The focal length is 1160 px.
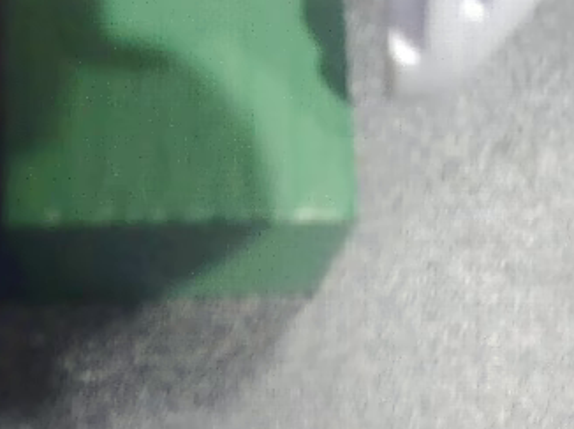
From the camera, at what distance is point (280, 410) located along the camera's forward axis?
0.188ft

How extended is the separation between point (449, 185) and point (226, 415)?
0.056 feet

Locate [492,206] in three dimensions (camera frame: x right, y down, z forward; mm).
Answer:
(11, 0, 62)

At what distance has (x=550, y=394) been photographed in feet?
0.195

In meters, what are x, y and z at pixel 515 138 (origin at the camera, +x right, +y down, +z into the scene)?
(0.012, -0.004, 0.063)

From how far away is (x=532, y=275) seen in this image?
0.061m

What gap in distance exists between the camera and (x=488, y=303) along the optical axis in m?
0.060

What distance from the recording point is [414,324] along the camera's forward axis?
0.059 meters

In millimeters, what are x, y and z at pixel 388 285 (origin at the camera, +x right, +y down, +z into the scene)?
(5, 4, 60)

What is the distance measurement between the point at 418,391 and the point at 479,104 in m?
0.016

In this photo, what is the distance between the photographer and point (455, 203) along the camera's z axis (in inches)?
2.41

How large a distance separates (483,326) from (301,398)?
0.010 m

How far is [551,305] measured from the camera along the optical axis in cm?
6.1

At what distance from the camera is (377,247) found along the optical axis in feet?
0.197

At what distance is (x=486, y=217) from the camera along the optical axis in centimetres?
6.1
